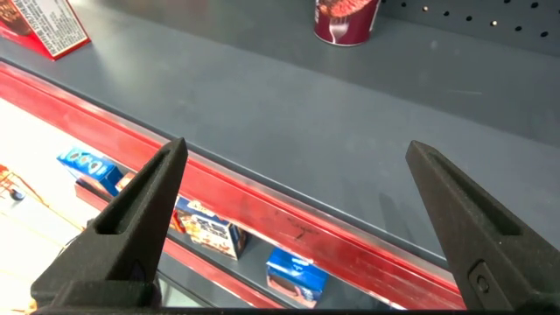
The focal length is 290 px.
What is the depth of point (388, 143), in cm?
25.6
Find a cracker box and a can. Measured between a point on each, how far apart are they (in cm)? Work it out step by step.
Cracker box: pixel (39, 23), depth ~ 29.0 cm
Can: pixel (345, 17), depth ~ 32.1 cm
Gap across the image ~ 32.1 cm
Depth gap = 32.1 - 29.0 = 3.1 cm
Distance = sqrt(gap across the image**2 + depth gap**2) = sqrt(32.1**2 + 3.1**2) = 32.2 cm
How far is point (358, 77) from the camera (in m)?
0.303
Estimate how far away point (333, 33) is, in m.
0.330
